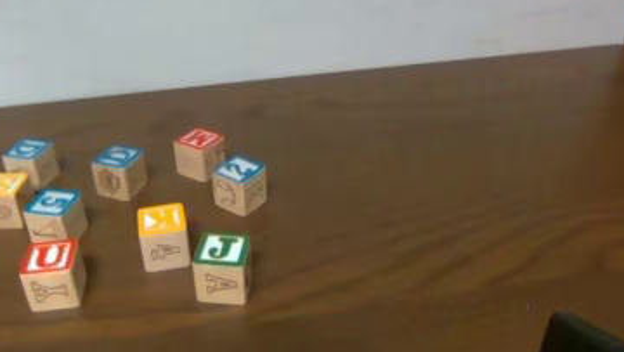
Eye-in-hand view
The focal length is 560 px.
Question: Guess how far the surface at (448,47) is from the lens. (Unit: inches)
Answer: About 26.0 in.

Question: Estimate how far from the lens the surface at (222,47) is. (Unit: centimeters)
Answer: Close to 59.3 cm.

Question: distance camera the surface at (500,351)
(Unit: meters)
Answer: It's about 0.307 m away.

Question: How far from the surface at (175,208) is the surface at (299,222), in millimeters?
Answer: roughly 89 mm

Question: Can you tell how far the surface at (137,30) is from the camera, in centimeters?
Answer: Maybe 56.0 cm.

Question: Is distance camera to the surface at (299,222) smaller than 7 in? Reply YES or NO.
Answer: NO

